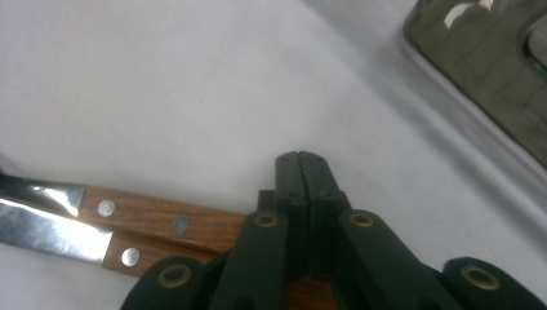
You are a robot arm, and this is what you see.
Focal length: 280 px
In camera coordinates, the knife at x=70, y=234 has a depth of 103 millimetres.
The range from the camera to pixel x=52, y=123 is 120 millimetres.
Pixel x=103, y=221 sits 99 millimetres from the camera.
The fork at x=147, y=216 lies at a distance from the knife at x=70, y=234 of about 32 millimetres.
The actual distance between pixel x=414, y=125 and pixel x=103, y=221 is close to 127 millimetres.
